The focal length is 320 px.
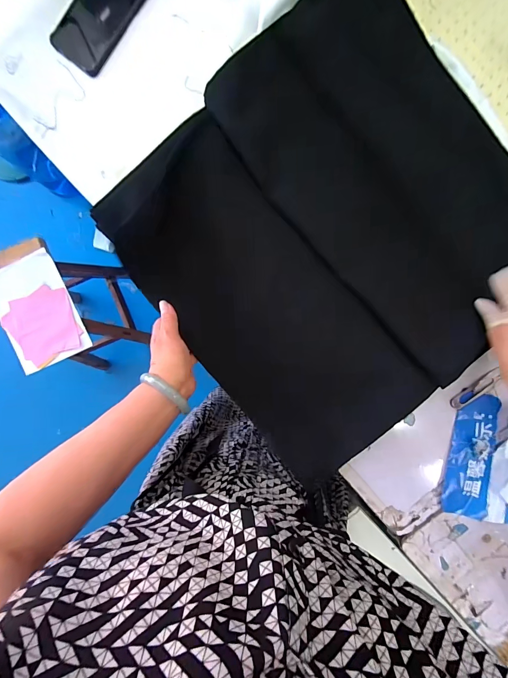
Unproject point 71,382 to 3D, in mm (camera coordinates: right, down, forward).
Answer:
(-1009, 266, 1882)

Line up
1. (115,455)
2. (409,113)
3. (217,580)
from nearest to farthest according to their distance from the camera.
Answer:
(217,580) → (115,455) → (409,113)

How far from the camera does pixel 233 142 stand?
1.471 ft

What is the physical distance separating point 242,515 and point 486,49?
2.216 ft

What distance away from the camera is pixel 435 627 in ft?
0.689

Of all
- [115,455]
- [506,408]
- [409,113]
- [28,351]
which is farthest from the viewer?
[28,351]

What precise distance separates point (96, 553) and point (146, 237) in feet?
1.163

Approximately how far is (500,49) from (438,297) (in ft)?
1.164

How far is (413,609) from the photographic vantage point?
0.224m

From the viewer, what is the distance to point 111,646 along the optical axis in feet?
0.525

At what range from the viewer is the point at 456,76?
1.435 ft

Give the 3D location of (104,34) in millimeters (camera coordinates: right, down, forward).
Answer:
(-209, -429, 516)

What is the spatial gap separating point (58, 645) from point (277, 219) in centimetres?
44.8

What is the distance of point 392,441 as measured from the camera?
487 mm

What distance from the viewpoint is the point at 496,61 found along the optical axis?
45.4 centimetres

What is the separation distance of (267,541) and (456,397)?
0.402 metres

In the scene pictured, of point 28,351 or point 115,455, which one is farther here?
point 28,351

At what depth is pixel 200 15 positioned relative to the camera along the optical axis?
501mm

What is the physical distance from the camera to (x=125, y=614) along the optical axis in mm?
176

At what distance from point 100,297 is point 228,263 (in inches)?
45.13

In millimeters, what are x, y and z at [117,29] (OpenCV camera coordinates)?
(-191, -439, 519)

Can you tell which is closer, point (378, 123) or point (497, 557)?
point (378, 123)

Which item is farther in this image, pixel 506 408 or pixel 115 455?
pixel 506 408
